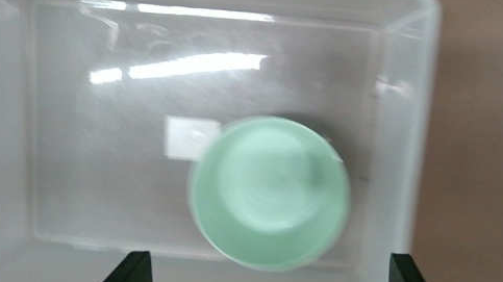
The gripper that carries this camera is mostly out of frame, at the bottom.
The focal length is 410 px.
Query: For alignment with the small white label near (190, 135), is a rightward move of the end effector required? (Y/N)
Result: N
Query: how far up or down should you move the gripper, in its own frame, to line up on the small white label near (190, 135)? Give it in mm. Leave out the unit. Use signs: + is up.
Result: 37
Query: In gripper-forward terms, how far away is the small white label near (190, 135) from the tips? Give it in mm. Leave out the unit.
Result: 189
